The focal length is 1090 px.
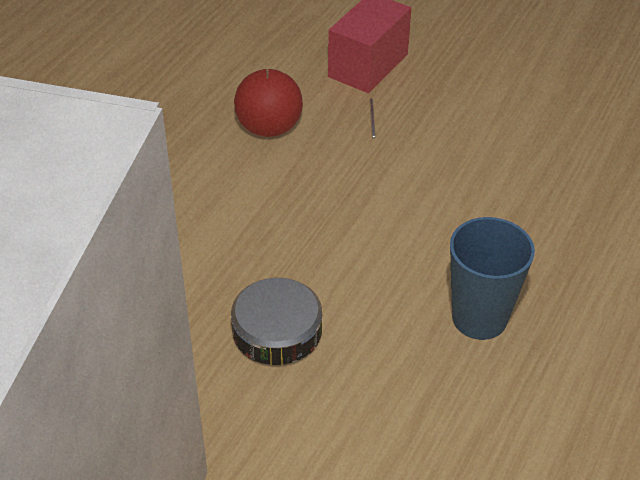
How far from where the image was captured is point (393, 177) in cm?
118.9

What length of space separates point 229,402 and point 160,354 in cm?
26.2

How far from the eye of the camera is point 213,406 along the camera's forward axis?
97.9 cm

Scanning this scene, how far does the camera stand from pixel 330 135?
1236 mm

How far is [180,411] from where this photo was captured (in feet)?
2.651

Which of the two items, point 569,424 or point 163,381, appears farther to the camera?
point 569,424

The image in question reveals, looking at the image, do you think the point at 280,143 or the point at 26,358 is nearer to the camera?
the point at 26,358

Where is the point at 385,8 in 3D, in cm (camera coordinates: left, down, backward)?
(-7.7, -27.4, -129.1)

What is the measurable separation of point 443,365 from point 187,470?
0.900ft

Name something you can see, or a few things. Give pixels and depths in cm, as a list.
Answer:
- can (276,321): 100.2 cm
- cup (493,256): 103.0 cm

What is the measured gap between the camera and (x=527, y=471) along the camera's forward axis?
0.935 meters

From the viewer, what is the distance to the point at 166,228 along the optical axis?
0.694 meters

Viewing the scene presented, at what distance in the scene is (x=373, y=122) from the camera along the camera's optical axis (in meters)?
1.246

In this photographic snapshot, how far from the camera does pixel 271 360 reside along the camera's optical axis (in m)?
1.000

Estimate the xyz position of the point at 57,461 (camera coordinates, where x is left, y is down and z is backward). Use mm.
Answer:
(139, 118, -580)

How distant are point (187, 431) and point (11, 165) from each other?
1.005 feet

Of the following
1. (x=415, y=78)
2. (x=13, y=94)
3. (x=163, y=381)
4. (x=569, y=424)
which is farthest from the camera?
(x=415, y=78)

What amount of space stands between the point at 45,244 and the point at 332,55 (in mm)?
765
